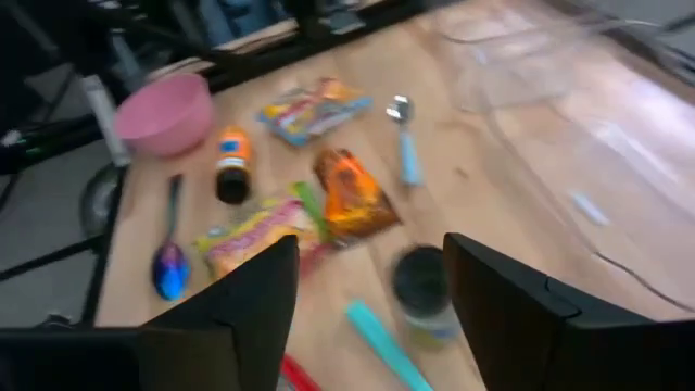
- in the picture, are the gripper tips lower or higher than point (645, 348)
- In the picture, the gripper tips appear higher than point (645, 348).
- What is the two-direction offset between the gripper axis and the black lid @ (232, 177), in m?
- You'd move 0.148 meters left and 0.077 meters down.
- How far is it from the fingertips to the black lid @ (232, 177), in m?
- 0.354 meters in a straight line.
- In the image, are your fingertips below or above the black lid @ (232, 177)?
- In the image, the fingertips are below the black lid @ (232, 177).
